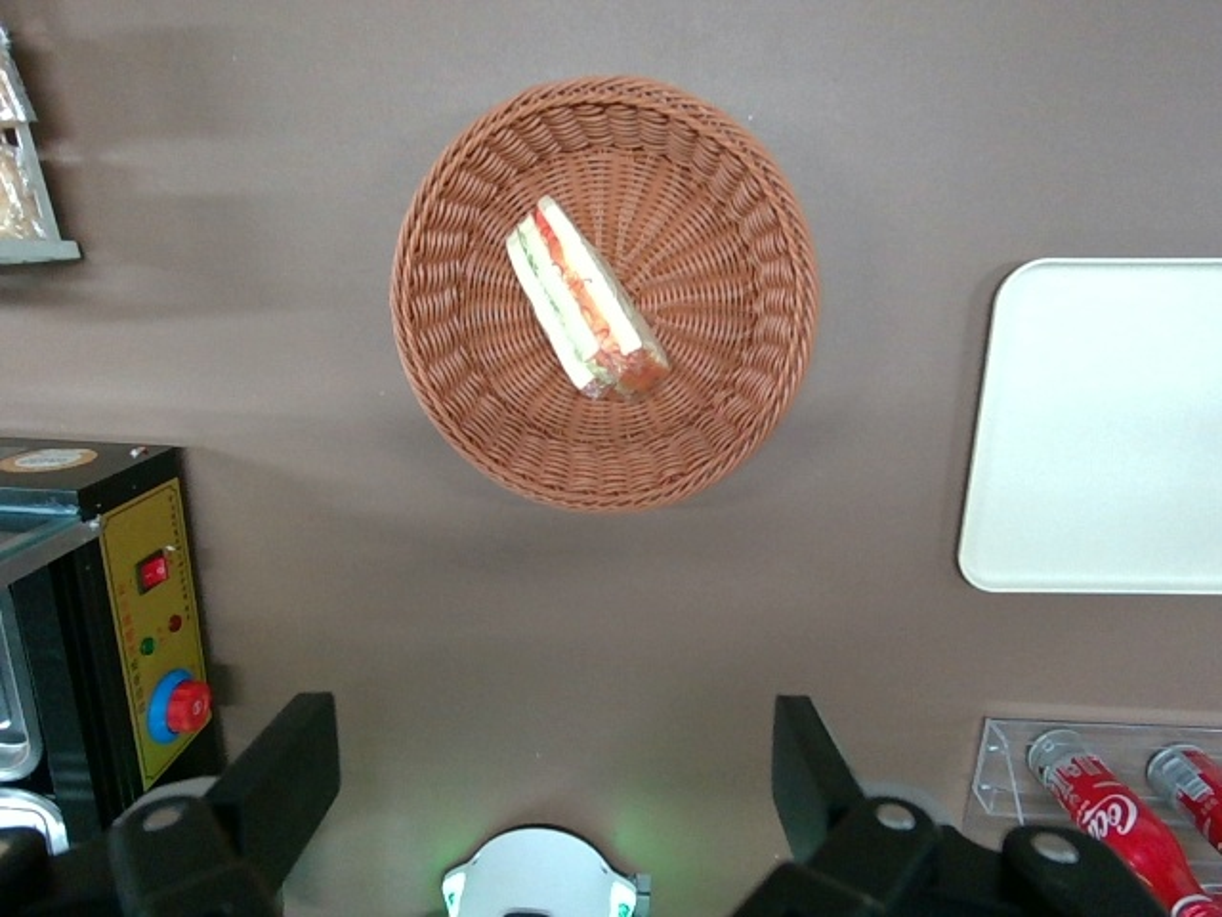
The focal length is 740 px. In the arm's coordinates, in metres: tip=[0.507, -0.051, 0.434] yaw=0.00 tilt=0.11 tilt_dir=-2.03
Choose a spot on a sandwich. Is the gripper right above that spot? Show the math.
Sandwich: at (608, 352)
Where the gripper would land: (622, 394)
Error right in the picture ~ -0.005 m
Error up in the picture ~ 0.045 m
Picture right, in the arm's axes = (cos(yaw), sin(yaw)) = (cos(0.00), sin(0.00)) = (1.000, 0.000)
Picture up, in the arm's axes = (-sin(yaw), cos(yaw)) = (0.000, 1.000)
Move = error right * picture right + error up * picture up = -0.005 * (1.000, 0.000) + 0.045 * (0.000, 1.000) = (-0.005, 0.045) m
Target = tip + move = (0.507, -0.051) + (-0.005, 0.045) = (0.502, -0.006) m
Length of the move = sqrt((-0.005)**2 + 0.045**2) = 0.045 m
Lined up (within 0.02 m)? 0.045 >= 0.02, so no
